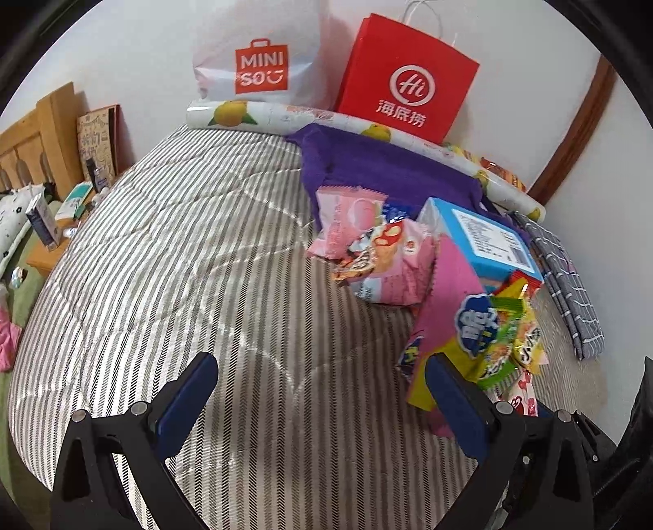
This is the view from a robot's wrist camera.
(1) For this image, determine the depth of the red paper bag @ x=408, y=78.
[A] 69 centimeters
[B] 32 centimeters
Solution: [B]
(2) What is the direct line distance between the striped bed cover @ x=184, y=265 and the point at x=237, y=144?
[A] 25 centimeters
[B] 51 centimeters
Solution: [A]
(3) How much distance separates the camera from the pink-and-yellow bag @ x=449, y=310?
[A] 25 centimeters
[B] 13 centimeters
Solution: [B]
(4) What's the z-distance of the point at x=237, y=144 from the camera?
[A] 7 centimeters
[B] 12 centimeters
[C] 20 centimeters
[D] 33 centimeters
Solution: [D]
(5) Which is further into the scene, the purple cloth @ x=380, y=163 or the blue box @ x=486, y=237?
[A] the purple cloth
[B] the blue box
Solution: [A]
(6) Camera distance of the lemon-print roll @ x=286, y=116?
[A] 16 centimeters
[B] 70 centimeters
[C] 34 centimeters
Solution: [C]
(7) Which one is deeper in the image, the point at x=185, y=312 or the point at x=312, y=173?
[A] the point at x=185, y=312
[B] the point at x=312, y=173
Solution: [B]
